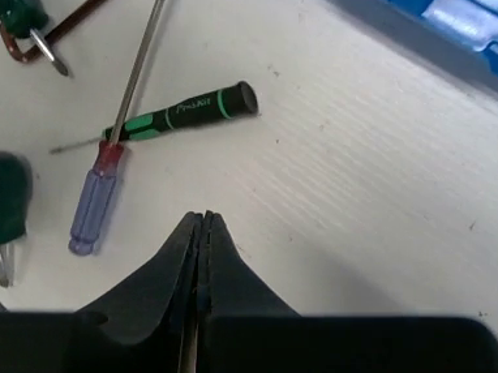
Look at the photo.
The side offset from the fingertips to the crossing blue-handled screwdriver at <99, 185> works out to 7.0 cm to the left.
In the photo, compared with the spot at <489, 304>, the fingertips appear higher.
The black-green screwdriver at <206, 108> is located 12.7 cm from the end effector's fingertips.
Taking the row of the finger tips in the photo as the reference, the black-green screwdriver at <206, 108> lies above it.
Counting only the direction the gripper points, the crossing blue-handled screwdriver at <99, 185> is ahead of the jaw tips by 10.4 cm.
